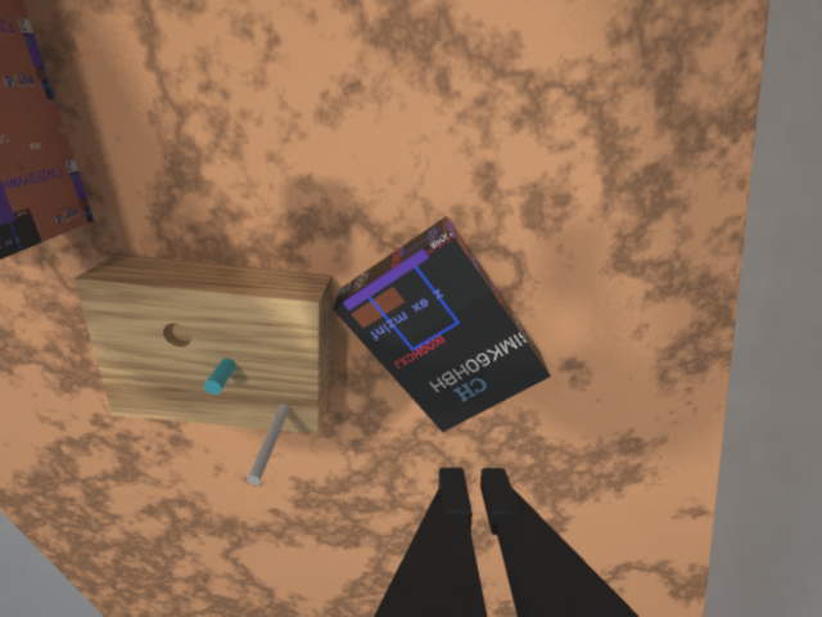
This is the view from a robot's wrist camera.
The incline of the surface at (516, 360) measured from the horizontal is 0°.
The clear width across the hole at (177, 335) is 1.6 centimeters.
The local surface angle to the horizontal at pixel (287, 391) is 0°.
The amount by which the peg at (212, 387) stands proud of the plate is 2.2 centimeters.
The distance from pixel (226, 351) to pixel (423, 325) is 11.6 centimeters.
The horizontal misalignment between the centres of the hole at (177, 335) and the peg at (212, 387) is 3.3 centimeters.
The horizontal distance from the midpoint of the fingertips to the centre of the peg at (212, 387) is 13.8 centimeters.
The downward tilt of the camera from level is 63°.
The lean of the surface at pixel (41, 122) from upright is 0°.
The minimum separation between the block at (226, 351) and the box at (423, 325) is 0.6 centimeters.
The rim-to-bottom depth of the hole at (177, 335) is 0.7 centimeters.
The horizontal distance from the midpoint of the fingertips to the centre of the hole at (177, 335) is 15.8 centimeters.
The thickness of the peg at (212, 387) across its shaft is 1.0 centimeters.
